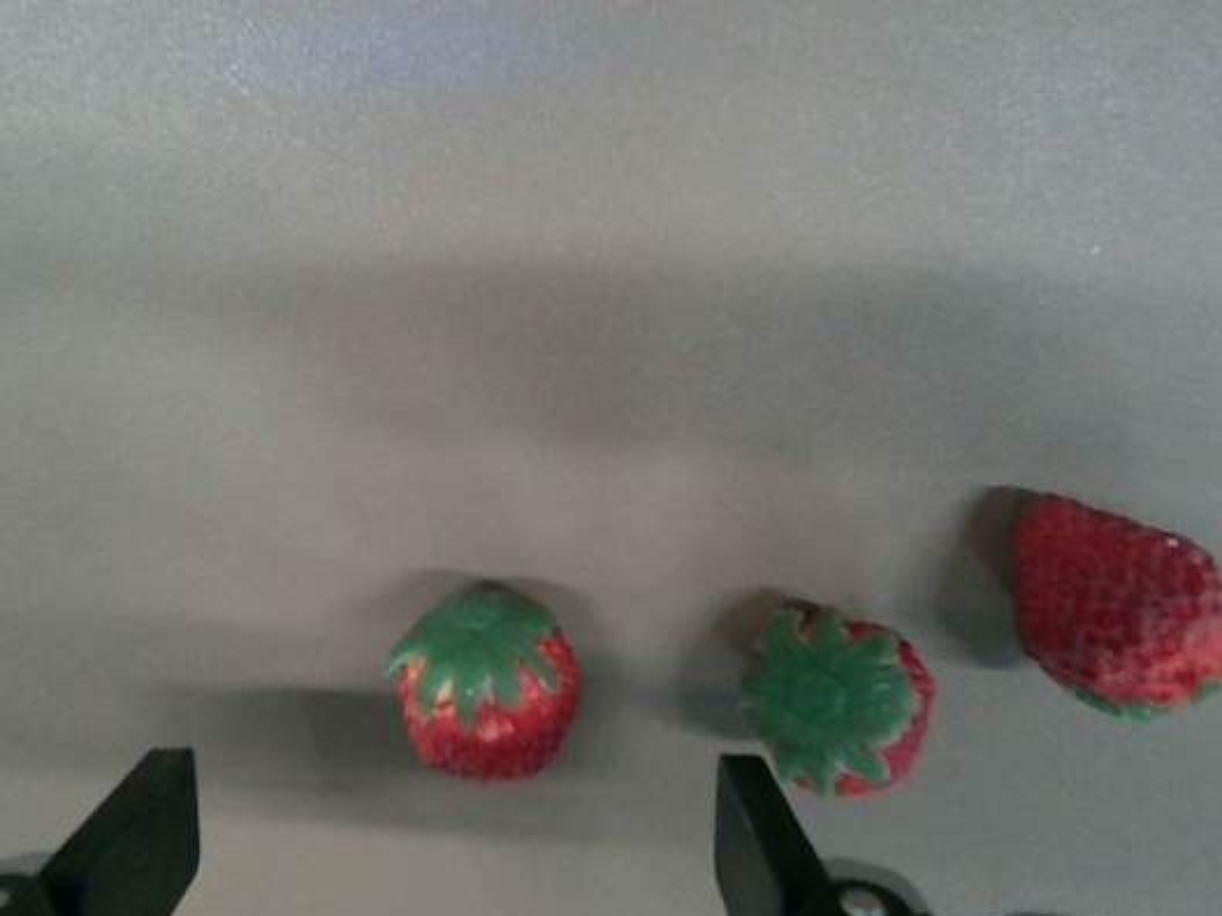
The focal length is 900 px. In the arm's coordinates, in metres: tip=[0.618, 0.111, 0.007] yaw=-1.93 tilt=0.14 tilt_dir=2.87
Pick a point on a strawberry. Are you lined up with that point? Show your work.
Strawberry: pixel (485, 664)
Going straight down, the gripper lands at: (467, 750)
Offset right in the image ≈ 0.004 m
Offset up in the image ≈ 0.028 m
Image right, in the arm's axes = (cos(yaw), sin(yaw)) = (cos(-1.93), sin(-1.93)) = (-0.352, -0.936)
Image up, in the arm's axes = (-sin(yaw), cos(yaw)) = (0.936, -0.352)
Move = offset right × image right + offset up × image up = 0.004 × (-0.352, -0.936) + 0.028 × (0.936, -0.352) = (0.025, -0.014) m
Goal = tip + move = (0.618, 0.111) + (0.025, -0.014) = (0.643, 0.097) m
Distance to move = √(0.025² + (-0.014)²) = 0.029 m
Lined up (within 0.02 m)? 0.029 ≥ 0.02, so no
